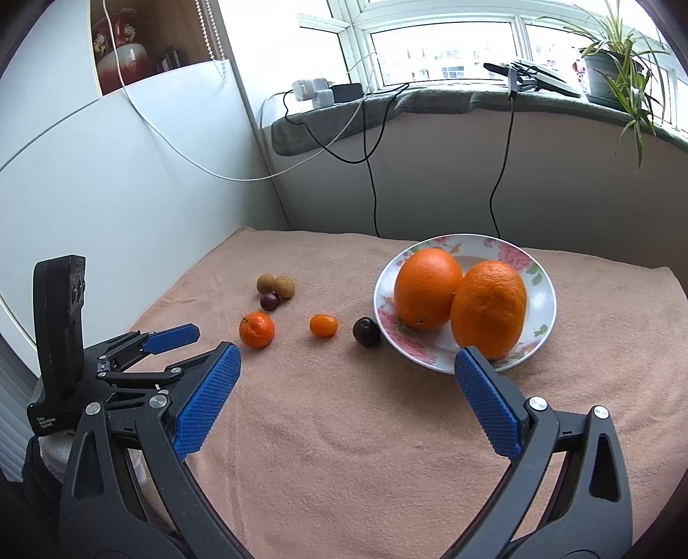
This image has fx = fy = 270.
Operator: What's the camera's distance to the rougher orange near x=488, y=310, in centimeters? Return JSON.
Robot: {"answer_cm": 14.9}
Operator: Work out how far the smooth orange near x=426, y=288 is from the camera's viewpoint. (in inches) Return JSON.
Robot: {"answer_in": 7.9}
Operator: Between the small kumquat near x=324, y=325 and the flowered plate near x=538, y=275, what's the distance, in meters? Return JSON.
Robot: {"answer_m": 0.223}
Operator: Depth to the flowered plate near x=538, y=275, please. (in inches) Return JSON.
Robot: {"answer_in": 8.4}
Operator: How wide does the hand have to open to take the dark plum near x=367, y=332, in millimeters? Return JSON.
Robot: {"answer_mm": 30}
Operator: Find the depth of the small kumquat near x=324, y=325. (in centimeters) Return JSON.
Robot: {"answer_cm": 25.9}
